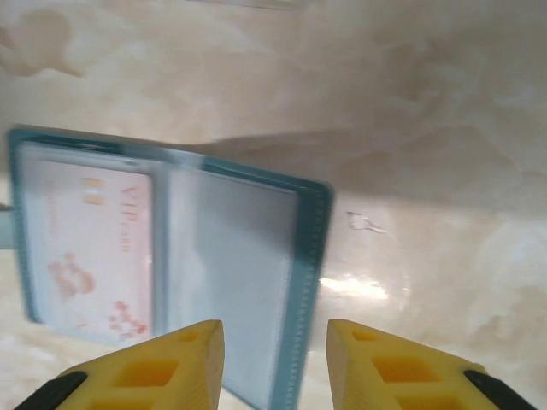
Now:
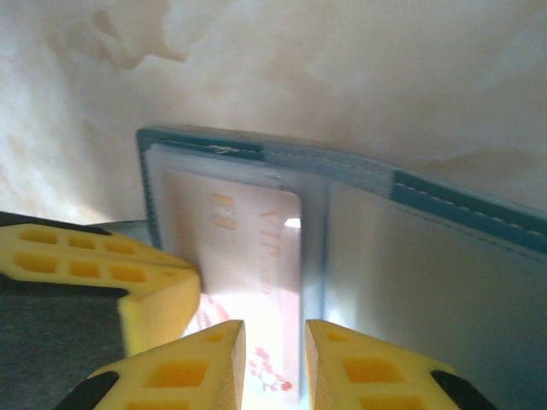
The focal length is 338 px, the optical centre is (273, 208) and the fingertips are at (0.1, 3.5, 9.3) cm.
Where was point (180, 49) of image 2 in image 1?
[79, 67]
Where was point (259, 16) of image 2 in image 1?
[145, 55]
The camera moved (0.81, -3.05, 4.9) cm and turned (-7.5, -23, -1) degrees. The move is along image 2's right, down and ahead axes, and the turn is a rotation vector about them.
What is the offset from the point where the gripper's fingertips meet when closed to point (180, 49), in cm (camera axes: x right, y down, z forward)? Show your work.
In image 1: (79, 67)
Lens distortion: small
Without the rotation = (79, 67) rotated by (7.5, 23, 1) degrees = (229, 32)
Disparity in x = 229 − 180 = 49 px
Pixels from centre = 229 − 273 = -44 px
Depth = (focal length × move right − pixels from centre × move ahead) ÷ disparity = (338 × 0.81 − (-44) × 4.9) ÷ 49 = (273.78 − (-215.6)) ÷ 49 = 489.38 ÷ 49 = 10.0 cm
Right of the camera = (x − centre x) × depth ÷ focal length = (180 − 273) × 10.0 ÷ 338 = -2.8 cm
Down from the camera = (y − centre y) × depth ÷ focal length = (49 − 208) × 10.0 ÷ 338 = -4.7 cm
From the fingertips = (right, down, depth) − fingertips = (-2.8, -4.7, 10.0) − (0.1, 3.5, 9.3) = (-2.9, -8.2, 0.7) cm
If I closed now, would that point be between the fingertips? no
